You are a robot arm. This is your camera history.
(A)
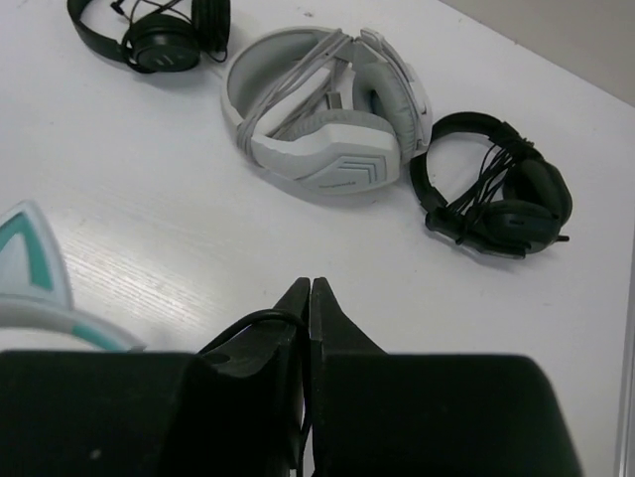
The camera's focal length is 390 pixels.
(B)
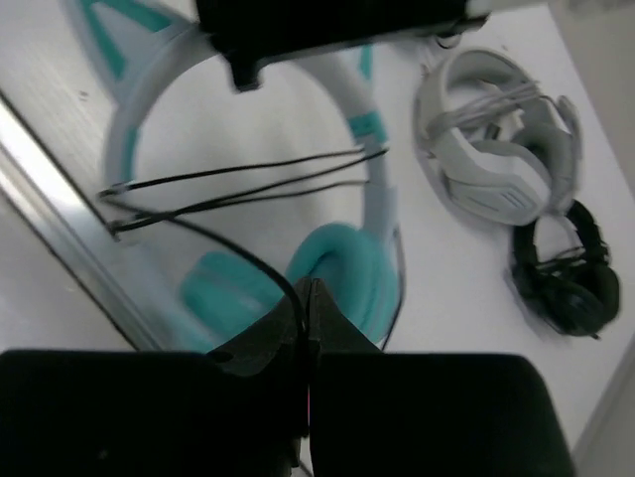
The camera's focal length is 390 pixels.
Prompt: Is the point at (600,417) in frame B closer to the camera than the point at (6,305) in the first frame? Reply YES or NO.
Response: NO

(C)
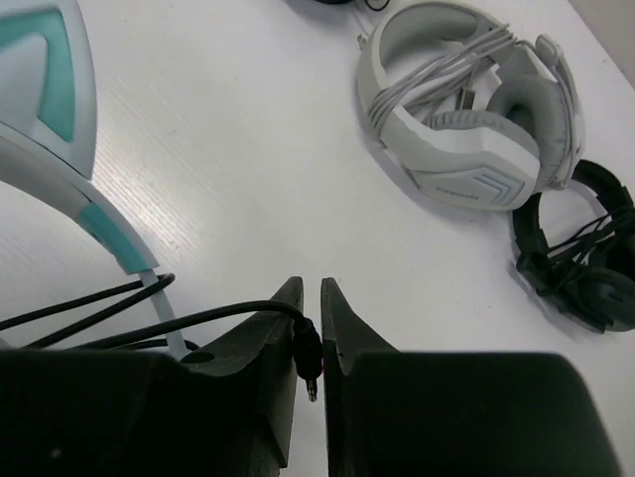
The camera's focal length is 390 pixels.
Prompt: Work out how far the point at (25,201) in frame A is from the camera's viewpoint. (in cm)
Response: 35.9cm

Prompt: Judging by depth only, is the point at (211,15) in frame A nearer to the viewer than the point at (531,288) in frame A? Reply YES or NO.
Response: YES

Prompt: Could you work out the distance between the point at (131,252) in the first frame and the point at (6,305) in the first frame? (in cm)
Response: 22.2cm

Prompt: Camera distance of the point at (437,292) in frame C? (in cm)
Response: 37.8cm

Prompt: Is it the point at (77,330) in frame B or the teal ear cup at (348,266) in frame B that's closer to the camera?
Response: the teal ear cup at (348,266) in frame B

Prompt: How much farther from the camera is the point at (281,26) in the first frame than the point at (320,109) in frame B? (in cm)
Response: 8.9cm

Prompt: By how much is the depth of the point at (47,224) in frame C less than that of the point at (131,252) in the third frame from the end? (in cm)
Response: 9.4cm

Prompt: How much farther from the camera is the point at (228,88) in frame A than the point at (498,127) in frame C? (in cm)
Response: 8.0cm

